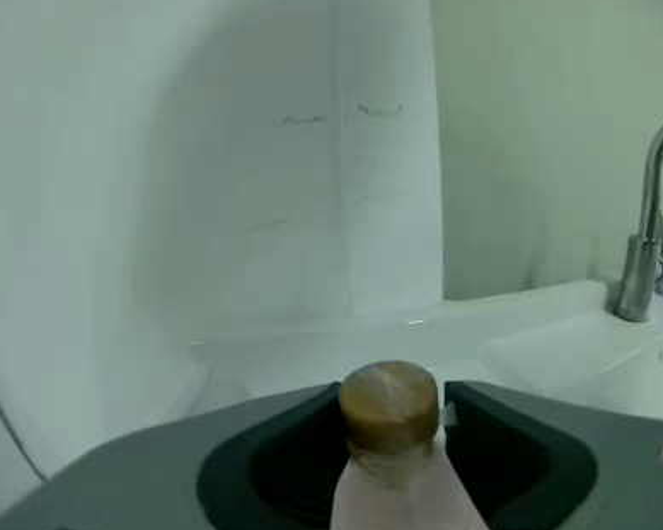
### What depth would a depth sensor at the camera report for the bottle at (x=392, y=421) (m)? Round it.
0.07 m

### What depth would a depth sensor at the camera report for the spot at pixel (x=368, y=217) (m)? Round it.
0.23 m

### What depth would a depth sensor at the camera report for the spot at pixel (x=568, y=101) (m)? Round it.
0.30 m

